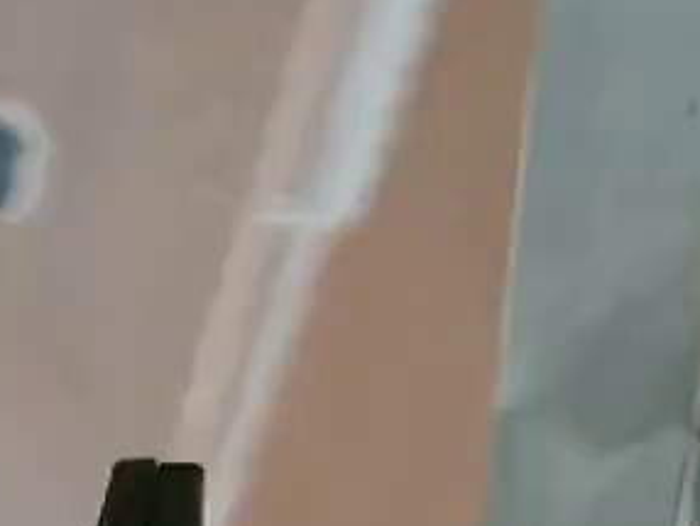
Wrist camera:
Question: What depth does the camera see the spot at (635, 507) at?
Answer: Depth: 5.2 ft.

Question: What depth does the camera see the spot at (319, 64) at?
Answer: Depth: 0.7 ft.

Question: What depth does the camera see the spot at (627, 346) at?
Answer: Depth: 4.8 ft.

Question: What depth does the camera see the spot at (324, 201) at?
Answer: Depth: 0.8 ft.

